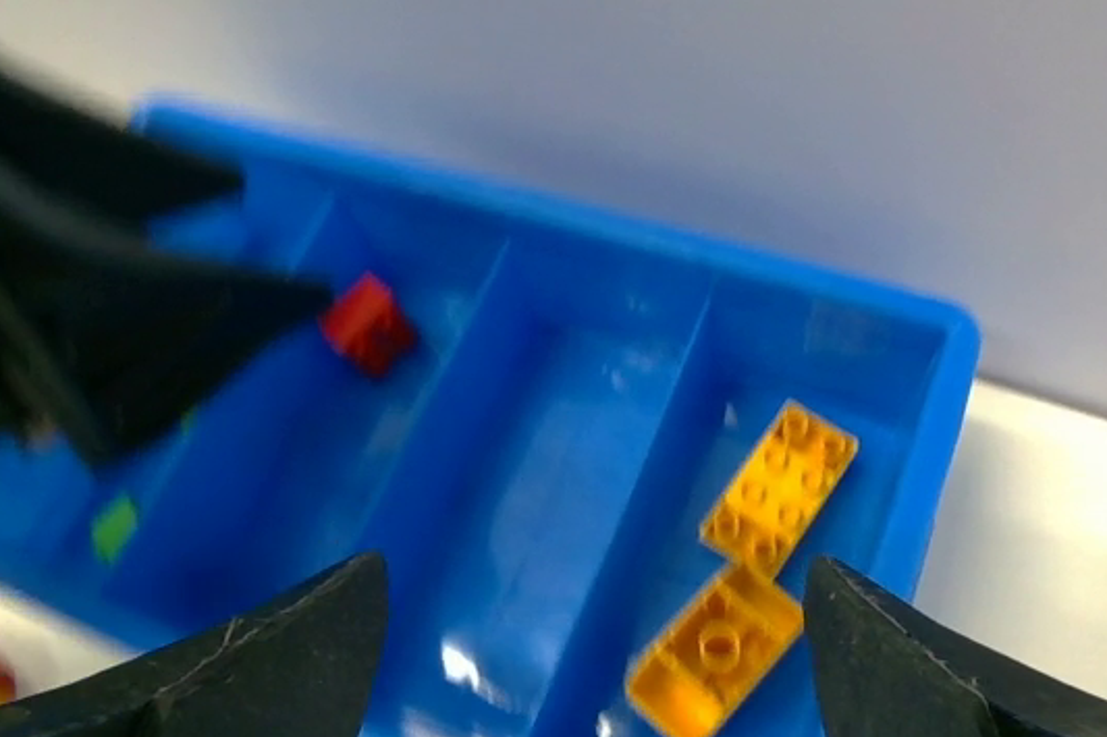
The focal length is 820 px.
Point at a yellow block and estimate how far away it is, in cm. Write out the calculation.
Location: (763, 513)
Edges: (743, 466), (816, 514)
Size in the image = √((816 − 743)² + (514 − 466)²) = 87 px
Real size ≈ 3.2 cm
Depth = focal length × real size ÷ size in the image = 820 × 3.2 ÷ 87 = 30.2 cm
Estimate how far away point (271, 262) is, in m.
0.399
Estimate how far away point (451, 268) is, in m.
0.356
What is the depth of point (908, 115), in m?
0.243
